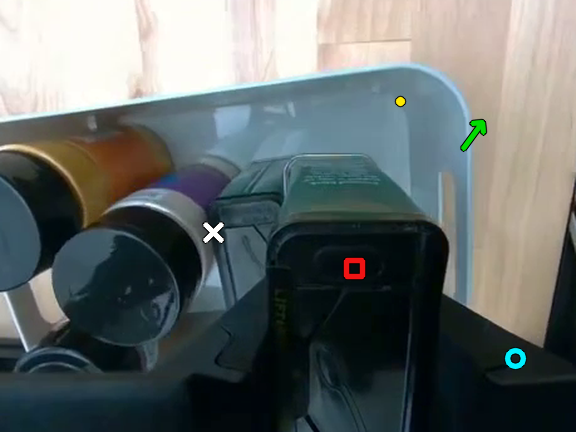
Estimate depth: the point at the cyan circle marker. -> Somewhere near 0.059 metres.
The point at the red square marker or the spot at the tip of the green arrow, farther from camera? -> The farther one is the spot at the tip of the green arrow.
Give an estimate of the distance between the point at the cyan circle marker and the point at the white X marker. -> The distance is about 0.116 metres.
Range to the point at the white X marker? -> 0.156 metres or so.
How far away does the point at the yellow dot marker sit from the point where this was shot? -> It's about 0.207 metres away.
